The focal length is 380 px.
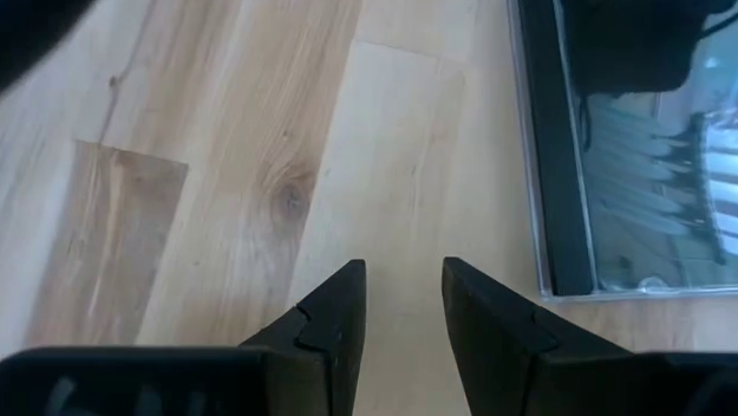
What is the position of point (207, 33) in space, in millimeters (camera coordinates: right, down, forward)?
(-61, -66, 144)

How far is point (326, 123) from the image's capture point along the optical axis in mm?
138

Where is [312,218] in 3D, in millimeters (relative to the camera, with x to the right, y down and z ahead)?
(-19, 3, 131)

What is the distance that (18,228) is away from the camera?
127mm

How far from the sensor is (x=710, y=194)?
13.3 centimetres

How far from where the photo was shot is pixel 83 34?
0.467 ft

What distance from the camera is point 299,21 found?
146mm

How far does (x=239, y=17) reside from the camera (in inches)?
5.75

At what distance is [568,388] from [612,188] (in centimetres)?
10.9

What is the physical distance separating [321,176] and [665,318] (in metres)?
0.13

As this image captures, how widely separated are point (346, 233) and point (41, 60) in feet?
0.42

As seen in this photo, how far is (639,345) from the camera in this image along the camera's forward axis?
0.12 metres

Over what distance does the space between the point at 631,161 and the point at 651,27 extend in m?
0.05

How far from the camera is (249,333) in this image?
12.2cm

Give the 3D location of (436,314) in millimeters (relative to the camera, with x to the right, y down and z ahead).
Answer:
(22, 35, 125)

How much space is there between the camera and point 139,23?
14.4 centimetres

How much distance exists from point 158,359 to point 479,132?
12.7 cm

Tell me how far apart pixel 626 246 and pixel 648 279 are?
0.01m
